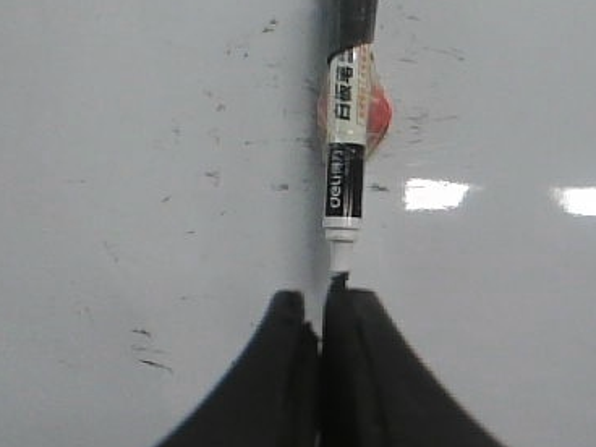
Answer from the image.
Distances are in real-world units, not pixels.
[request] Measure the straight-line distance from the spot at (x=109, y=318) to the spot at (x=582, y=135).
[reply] 20.4 centimetres.
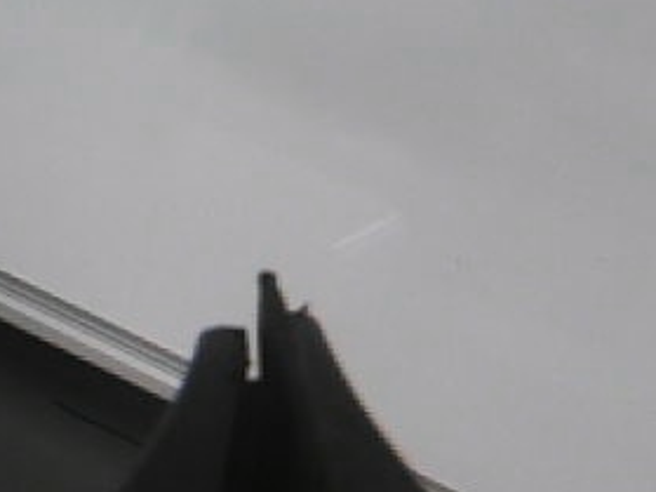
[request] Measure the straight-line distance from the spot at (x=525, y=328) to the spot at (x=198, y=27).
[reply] 13.6 centimetres.
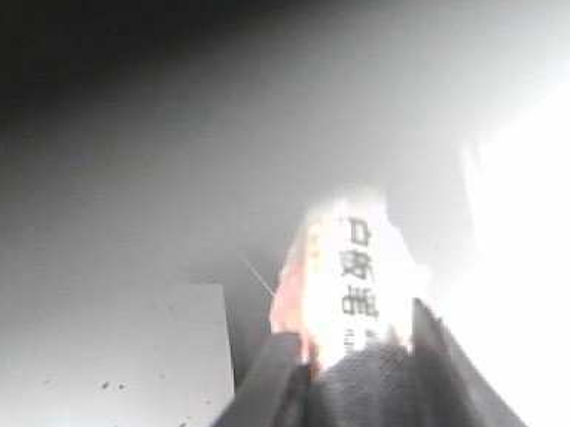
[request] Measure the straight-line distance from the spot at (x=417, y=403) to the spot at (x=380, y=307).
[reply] 3.1 centimetres.
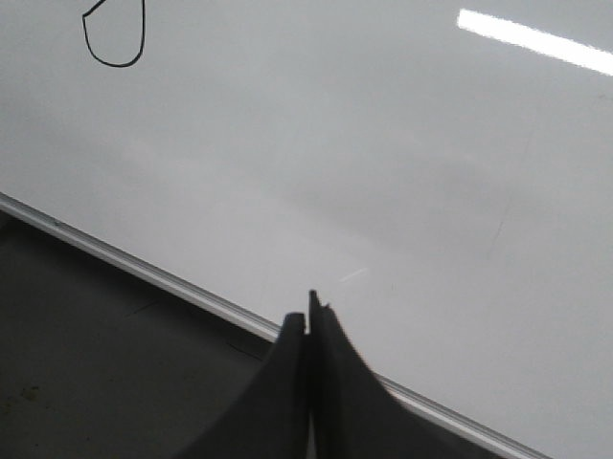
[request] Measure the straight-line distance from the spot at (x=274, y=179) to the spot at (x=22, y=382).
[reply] 97.5 centimetres.
